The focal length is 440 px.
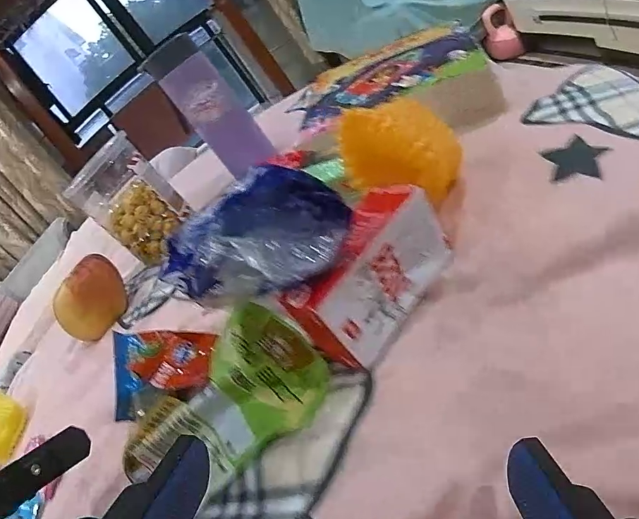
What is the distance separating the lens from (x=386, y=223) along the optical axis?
19.6 cm

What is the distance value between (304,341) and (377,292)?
4.7 cm

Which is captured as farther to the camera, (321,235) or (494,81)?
(494,81)

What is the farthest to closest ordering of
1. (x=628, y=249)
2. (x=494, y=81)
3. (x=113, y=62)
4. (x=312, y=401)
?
(x=113, y=62) → (x=494, y=81) → (x=312, y=401) → (x=628, y=249)

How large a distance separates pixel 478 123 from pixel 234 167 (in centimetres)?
29.9

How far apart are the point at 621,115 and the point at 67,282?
50.9 cm

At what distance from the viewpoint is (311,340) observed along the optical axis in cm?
20.9

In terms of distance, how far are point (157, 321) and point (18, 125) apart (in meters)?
2.563

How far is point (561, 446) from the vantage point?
11.9 centimetres

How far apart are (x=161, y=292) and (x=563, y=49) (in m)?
1.731

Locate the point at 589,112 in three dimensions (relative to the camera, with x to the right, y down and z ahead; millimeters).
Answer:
(182, -109, 246)

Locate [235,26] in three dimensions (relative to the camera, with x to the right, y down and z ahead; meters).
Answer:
(-0.536, -1.453, 2.380)

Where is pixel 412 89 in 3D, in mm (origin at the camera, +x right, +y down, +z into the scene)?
(71, -137, 320)

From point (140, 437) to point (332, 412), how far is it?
10.4 centimetres

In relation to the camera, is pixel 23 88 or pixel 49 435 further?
pixel 23 88

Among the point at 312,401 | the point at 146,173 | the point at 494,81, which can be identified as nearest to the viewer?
the point at 312,401

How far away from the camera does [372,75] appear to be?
0.393m

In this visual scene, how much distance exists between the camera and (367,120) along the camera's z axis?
0.731 feet

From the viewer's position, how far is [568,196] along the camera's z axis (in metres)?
0.204

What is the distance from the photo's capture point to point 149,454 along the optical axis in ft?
0.634

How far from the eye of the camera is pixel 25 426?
41.1 centimetres

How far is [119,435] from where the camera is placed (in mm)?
277
